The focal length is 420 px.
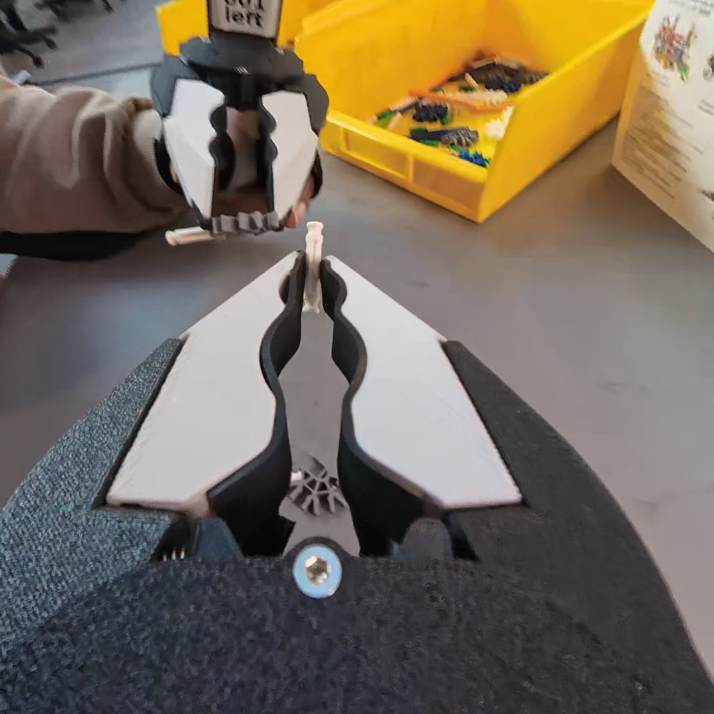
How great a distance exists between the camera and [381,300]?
111mm

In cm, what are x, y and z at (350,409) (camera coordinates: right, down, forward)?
(-0.2, 0.9, 8.1)

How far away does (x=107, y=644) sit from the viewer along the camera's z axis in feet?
0.16

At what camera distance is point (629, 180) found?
1.142 feet

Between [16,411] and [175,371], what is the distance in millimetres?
247

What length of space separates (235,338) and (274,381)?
0.02 m

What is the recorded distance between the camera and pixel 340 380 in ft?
0.84

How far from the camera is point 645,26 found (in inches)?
10.90

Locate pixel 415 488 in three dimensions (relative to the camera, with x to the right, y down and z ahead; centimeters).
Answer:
(0.8, 2.0, 7.0)

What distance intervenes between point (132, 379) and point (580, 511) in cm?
8.2

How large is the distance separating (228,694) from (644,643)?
48mm

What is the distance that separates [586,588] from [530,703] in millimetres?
18

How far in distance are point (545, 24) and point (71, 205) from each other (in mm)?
508

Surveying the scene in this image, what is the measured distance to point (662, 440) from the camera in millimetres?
232

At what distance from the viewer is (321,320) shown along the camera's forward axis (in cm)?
28.3

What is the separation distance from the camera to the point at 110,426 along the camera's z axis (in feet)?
0.24

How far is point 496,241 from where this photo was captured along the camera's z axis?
31.9 centimetres

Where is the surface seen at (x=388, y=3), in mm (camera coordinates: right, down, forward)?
(29, -339, 362)
